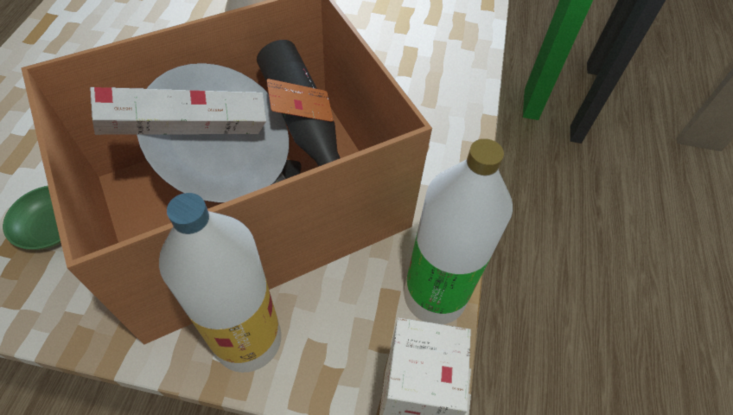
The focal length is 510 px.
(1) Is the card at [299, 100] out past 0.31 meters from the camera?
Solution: yep
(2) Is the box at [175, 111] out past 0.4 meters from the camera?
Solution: yep
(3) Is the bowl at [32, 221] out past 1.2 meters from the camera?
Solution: nope
